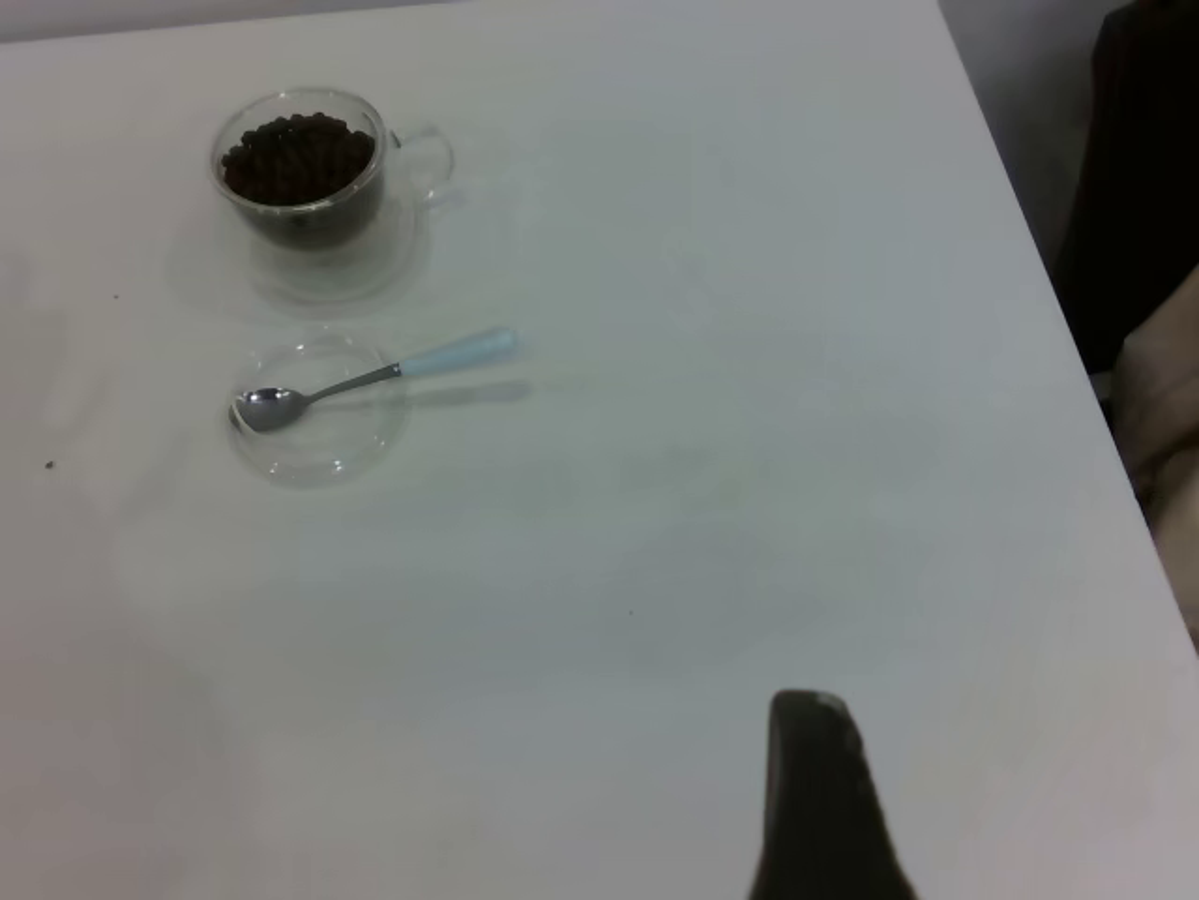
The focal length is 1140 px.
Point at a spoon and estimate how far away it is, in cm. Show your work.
Location: (265, 411)
Edges: (231, 418), (514, 346)
Size in the image = sqrt((514 - 231)^2 + (418 - 346)^2) = 292 px
True size: about 14.5 cm
Distance = focal length * true size / size in the image = 1140 * 14.5 / 292 = 56.6 cm
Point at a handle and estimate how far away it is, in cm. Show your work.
Location: (489, 345)
Edges: (403, 372), (516, 337)
Size in the image = sqrt((516 - 403)^2 + (372 - 337)^2) = 118 px
True size: about 6.0 cm
Distance = focal length * true size / size in the image = 1140 * 6.0 / 118 = 58.0 cm
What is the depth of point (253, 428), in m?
0.567
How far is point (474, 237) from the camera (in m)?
0.631
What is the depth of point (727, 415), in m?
0.565
